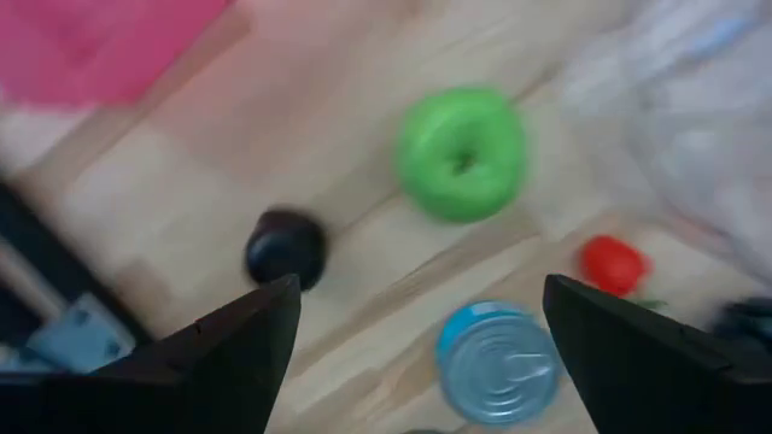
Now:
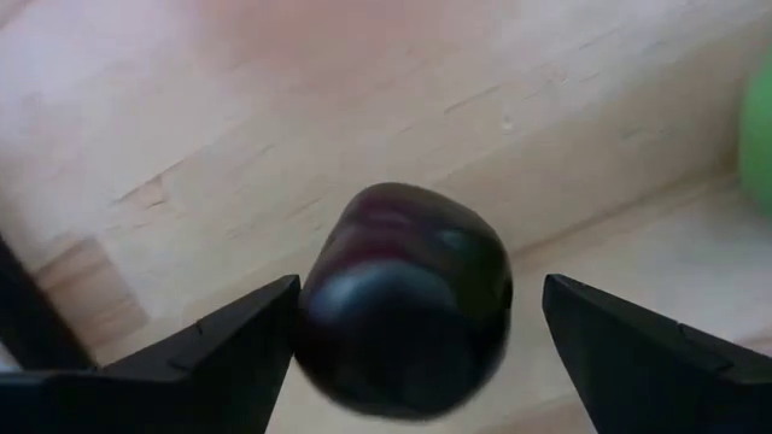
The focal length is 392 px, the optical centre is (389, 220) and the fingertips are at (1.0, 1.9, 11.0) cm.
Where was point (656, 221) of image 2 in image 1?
[388, 212]
